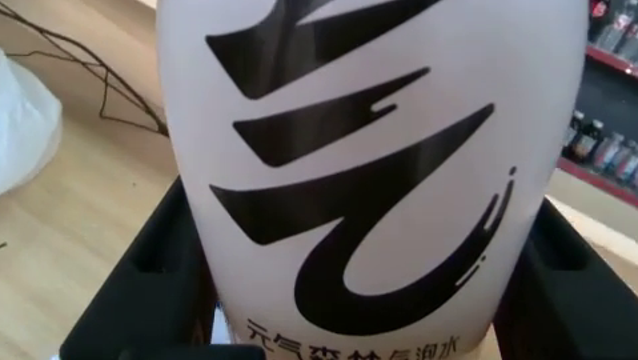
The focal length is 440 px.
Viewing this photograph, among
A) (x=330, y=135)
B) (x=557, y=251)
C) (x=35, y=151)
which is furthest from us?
(x=35, y=151)

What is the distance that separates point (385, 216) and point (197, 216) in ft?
0.111

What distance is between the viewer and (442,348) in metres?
0.082

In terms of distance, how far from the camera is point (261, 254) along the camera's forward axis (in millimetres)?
71

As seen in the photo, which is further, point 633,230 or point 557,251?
point 633,230

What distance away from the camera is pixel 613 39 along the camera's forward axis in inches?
52.94

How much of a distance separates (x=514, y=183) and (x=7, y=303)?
1.086 ft

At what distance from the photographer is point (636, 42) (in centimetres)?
133.9

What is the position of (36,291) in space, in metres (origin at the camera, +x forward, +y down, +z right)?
(0.301, 0.076, -0.193)

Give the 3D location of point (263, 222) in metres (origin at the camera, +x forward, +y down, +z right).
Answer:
(0.067, 0.006, -0.009)

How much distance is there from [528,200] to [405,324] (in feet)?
0.094

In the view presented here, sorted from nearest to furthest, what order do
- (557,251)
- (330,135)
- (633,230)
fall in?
(330,135) < (557,251) < (633,230)

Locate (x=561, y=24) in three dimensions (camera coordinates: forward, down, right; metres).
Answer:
(0.056, -0.020, 0.031)

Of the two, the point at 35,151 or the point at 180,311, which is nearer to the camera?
the point at 180,311

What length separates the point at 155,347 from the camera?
0.064m

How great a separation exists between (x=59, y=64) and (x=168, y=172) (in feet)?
0.819

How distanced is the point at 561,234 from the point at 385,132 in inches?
2.06

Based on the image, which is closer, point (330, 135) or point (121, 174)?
point (330, 135)

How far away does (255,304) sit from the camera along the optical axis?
0.079m

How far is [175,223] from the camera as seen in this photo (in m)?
0.092

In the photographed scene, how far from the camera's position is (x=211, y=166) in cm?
6.7

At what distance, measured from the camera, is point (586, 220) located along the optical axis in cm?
37.9

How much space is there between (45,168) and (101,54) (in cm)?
25.7
